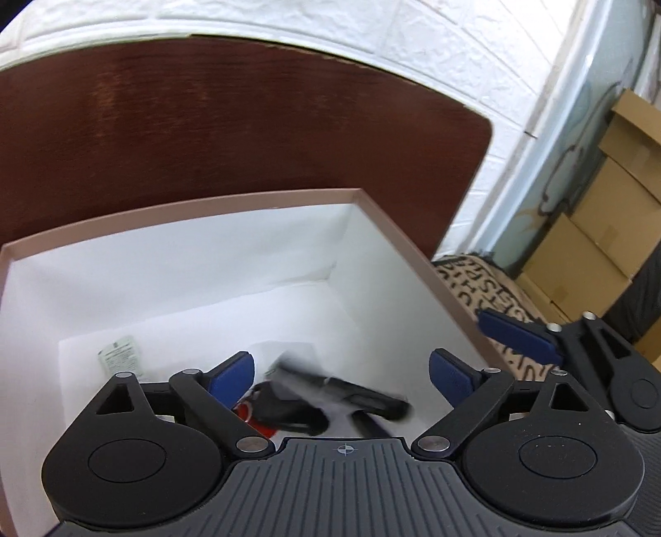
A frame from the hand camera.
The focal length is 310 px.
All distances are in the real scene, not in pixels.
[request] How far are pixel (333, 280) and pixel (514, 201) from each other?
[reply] 46.9 centimeters
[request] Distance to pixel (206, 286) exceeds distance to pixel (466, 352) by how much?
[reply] 5.3 centimeters
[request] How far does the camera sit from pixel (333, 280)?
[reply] 33.6 centimeters
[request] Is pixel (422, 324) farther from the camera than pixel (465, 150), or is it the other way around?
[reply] Pixel (465, 150)
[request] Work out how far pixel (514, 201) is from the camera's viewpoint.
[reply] 56.6 centimeters
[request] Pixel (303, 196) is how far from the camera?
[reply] 24.2 centimeters
